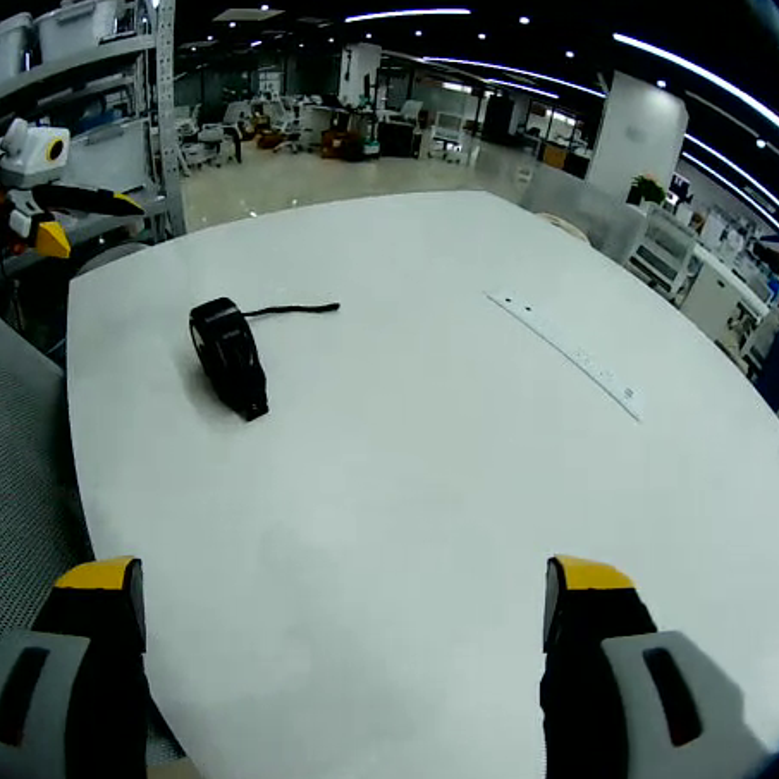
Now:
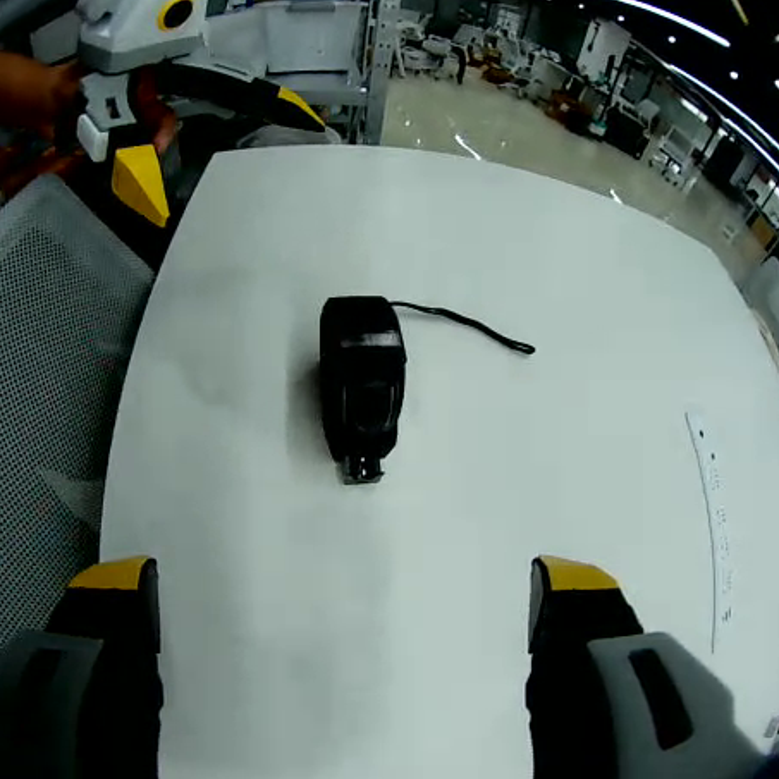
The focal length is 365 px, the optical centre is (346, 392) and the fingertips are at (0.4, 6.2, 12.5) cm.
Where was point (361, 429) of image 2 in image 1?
[237, 366]
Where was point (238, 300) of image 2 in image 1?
[127, 343]
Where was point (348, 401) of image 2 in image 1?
[222, 350]
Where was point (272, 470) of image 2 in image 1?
[193, 434]
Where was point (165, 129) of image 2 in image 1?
[57, 220]
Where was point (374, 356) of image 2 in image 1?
[227, 319]
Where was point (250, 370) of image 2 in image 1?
[154, 383]
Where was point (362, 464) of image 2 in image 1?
[252, 401]
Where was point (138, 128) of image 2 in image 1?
[45, 215]
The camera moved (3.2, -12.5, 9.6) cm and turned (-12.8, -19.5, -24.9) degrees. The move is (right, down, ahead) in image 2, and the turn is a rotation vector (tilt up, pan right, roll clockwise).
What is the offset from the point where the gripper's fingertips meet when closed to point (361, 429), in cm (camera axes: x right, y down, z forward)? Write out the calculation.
Match in image 1: (237, 366)
Lens distortion: small
Without the rotation = (237, 366) rotated by (12.8, 19.5, 24.9) degrees = (398, 267)
Shift in y = 267 − 429 = -162 px
Pixels from centre = 267 − 392 = -125 px
Depth = (focal length × move down − pixels from centre × move ahead) ÷ shift = (365 × (-12.5) − (-125) × 9.6) ÷ (-162) = (-4562.5 − (-1200)) ÷ (-162) = -3362.5 ÷ (-162) = 20.8 cm
Right of the camera = (x − centre x) × depth ÷ focal length = (361 − 346) × 20.8 ÷ 365 = 0.9 cm
Down from the camera = (y − centre y) × depth ÷ focal length = (429 − 392) × 20.8 ÷ 365 = 2.1 cm
From the fingertips = (right, down, depth) − fingertips = (0.9, 2.1, 20.8) − (0.4, 6.2, 12.5) = (0.5, -4.1, 8.3) cm
Between the fingers? no
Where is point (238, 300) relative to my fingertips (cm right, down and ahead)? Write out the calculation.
Match in image 1: (127, 343)
Lens distortion: too large to triangulate
Depth ≈ 29.9 cm
Right of the camera ≈ -9.4 cm
Down from the camera ≈ -8.0 cm
From the fingertips = (right, down, depth) − fingertips = (-9.4, -8.0, 29.9) − (0.4, 6.2, 12.5) = (-9.8, -14.2, 17.4) cm
Between the fingers? no
